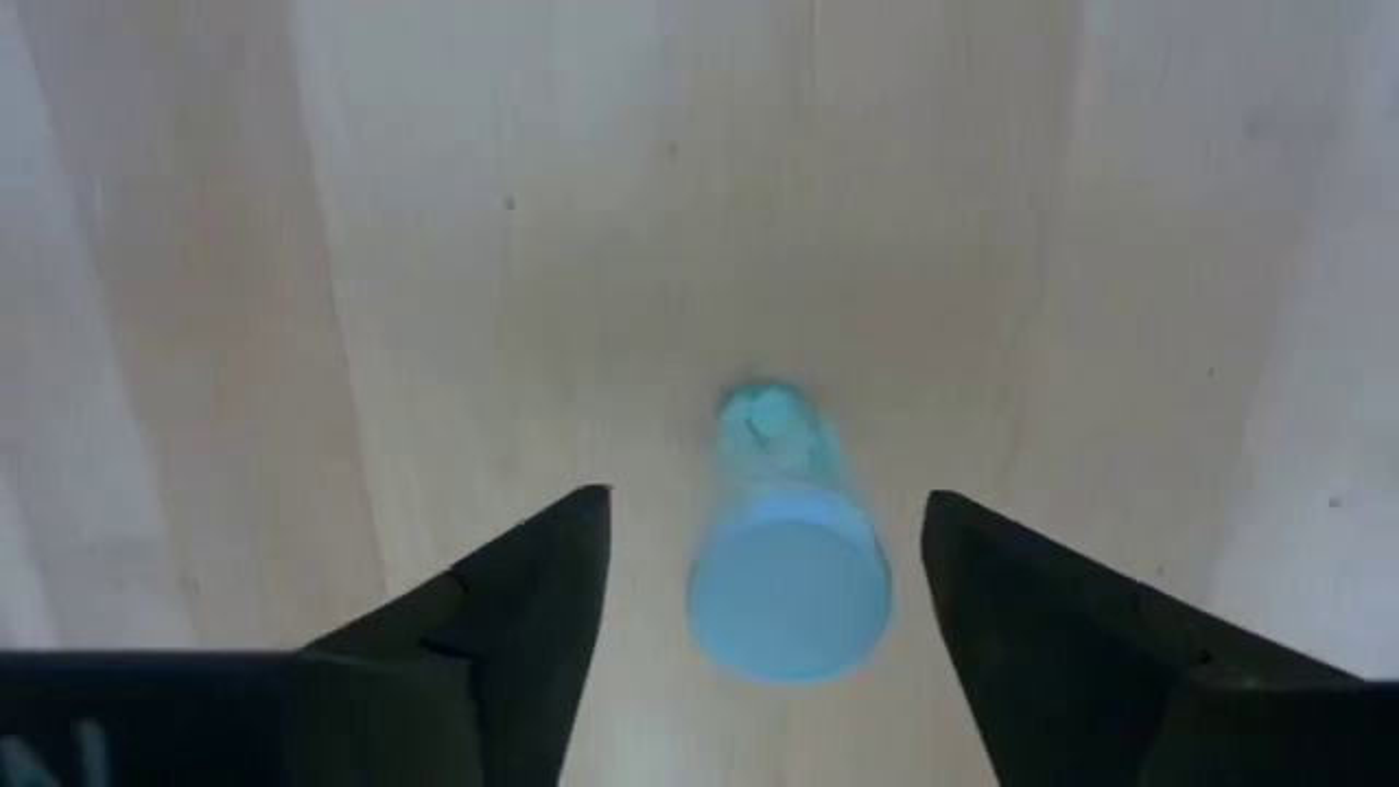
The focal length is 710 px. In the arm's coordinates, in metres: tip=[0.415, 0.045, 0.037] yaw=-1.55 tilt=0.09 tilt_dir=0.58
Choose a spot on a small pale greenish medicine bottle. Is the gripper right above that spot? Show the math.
Small pale greenish medicine bottle: pixel (788, 573)
Going straight down, the gripper lands at: (771, 524)
Gap right in the picture: about 0.001 m
Gap up in the picture: about 0.004 m
Picture right, in the arm's axes = (cos(yaw), sin(yaw)) = (cos(-1.55), sin(-1.55)) = (0.021, -1.000)
Picture up, in the arm's axes = (-sin(yaw), cos(yaw)) = (1.000, 0.021)
Move = gap right * picture right + gap up * picture up = 0.001 * (0.021, -1.000) + 0.004 * (1.000, 0.021) = (0.004, -0.001) m
New position = tip + move = (0.415, 0.045) + (0.004, -0.001) = (0.419, 0.044) m
Length of the move = sqrt(0.004^2 + (-0.001)^2) = 0.004 m
Lined up (within 0.02 m)? 0.004 < 0.02, so yes
